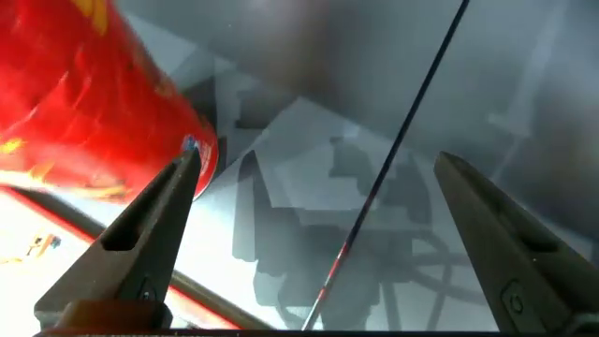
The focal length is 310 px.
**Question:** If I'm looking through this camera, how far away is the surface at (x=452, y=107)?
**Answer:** The surface at (x=452, y=107) lies at roughly 8.4 in from the camera.

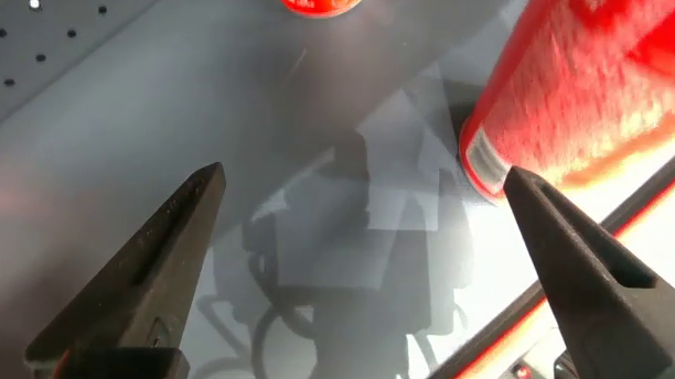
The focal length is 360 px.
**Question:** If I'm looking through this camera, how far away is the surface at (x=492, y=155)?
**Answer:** The surface at (x=492, y=155) lies at roughly 6.5 in from the camera.

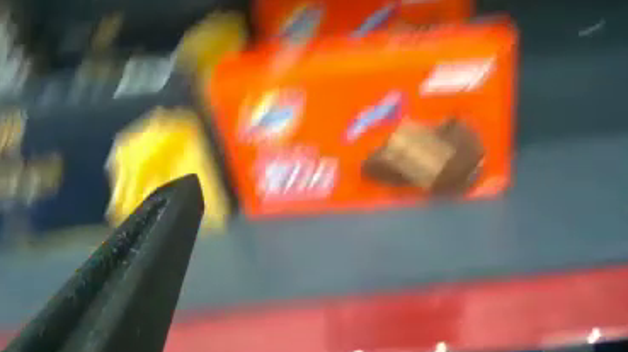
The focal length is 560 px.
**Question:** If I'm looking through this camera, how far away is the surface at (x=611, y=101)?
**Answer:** The surface at (x=611, y=101) lies at roughly 17.3 in from the camera.

